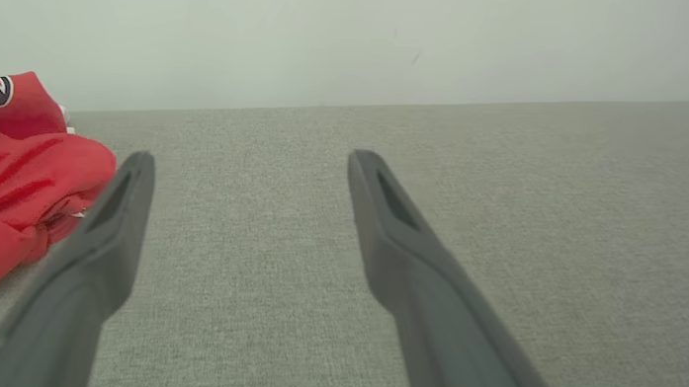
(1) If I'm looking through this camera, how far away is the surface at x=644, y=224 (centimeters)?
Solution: 34.6 centimeters.
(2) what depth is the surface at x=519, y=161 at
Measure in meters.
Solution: 0.400 meters.
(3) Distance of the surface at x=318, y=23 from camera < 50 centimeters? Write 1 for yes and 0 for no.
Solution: 0
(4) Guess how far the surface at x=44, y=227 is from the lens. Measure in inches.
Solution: 10.0 inches.
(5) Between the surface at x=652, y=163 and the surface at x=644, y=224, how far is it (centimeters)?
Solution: 9.8 centimeters.
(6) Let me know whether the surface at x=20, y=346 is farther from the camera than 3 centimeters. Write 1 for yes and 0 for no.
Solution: 1
